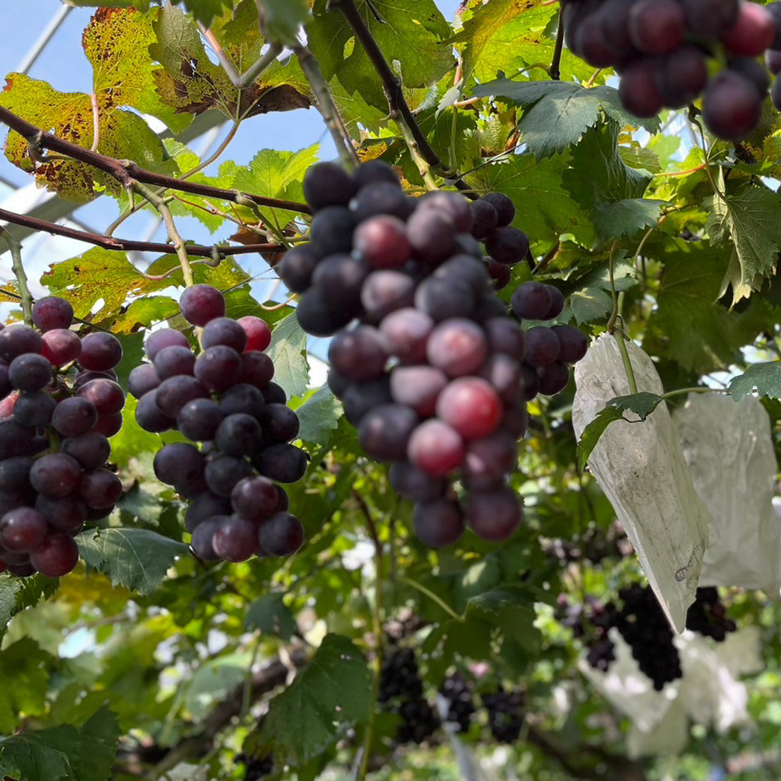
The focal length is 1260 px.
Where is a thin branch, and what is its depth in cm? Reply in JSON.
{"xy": [328, 107], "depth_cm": 61.7}
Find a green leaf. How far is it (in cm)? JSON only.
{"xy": [559, 110], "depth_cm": 86.5}
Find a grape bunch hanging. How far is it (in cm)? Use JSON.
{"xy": [429, 340], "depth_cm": 54.7}
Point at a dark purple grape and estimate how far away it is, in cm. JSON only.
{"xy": [387, 431], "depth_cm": 54.4}
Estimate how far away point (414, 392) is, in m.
0.54
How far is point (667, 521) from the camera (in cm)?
97.4
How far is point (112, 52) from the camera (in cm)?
95.6
